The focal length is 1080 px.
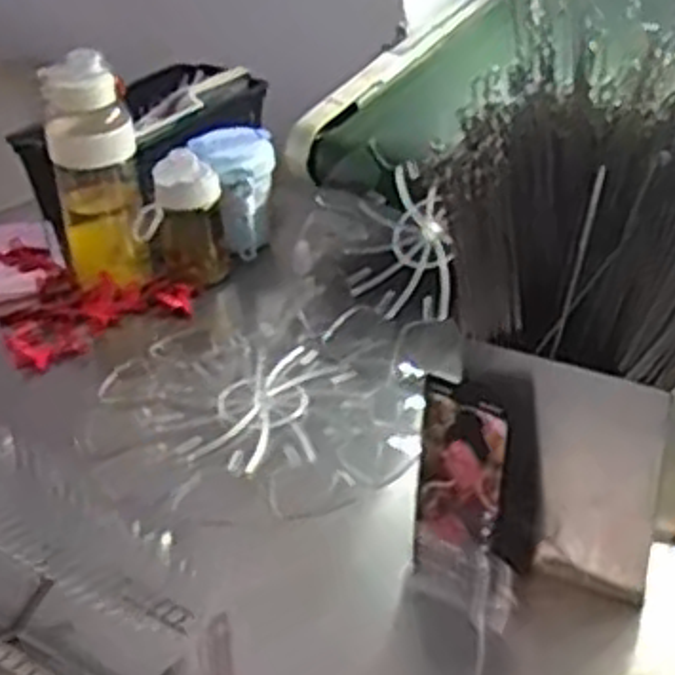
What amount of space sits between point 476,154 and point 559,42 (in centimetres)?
8.5

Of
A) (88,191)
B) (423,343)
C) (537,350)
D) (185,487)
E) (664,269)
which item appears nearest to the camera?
(664,269)

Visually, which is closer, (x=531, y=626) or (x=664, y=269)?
(x=664, y=269)

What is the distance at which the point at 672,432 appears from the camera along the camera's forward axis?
74.9 centimetres

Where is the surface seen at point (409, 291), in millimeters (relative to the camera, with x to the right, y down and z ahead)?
(74, -46, 1097)

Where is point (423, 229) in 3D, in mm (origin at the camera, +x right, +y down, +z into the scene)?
(88, -111, 1107)

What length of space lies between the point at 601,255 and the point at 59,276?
70.7 centimetres

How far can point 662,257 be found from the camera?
2.150ft

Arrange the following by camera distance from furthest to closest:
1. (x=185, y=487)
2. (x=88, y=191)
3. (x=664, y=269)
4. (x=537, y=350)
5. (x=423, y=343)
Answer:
1. (x=88, y=191)
2. (x=423, y=343)
3. (x=185, y=487)
4. (x=537, y=350)
5. (x=664, y=269)

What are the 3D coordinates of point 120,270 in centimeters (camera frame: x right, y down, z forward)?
(-23.9, -7.3, 121.2)

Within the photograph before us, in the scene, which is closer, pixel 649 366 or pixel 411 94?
pixel 649 366

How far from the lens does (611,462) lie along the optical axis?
0.763 meters

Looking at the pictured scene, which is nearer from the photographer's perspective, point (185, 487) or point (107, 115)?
point (185, 487)

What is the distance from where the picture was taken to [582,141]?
2.333 ft

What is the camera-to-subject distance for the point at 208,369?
108.6 cm

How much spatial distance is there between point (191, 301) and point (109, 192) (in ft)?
0.547

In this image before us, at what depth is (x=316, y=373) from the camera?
3.475ft

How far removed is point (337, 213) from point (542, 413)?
51.4cm

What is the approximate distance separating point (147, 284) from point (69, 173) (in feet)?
0.484

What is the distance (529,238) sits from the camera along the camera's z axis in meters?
0.754

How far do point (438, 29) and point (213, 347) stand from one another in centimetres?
55.2

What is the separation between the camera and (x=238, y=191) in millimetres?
1219

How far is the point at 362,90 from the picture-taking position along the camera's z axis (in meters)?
1.353
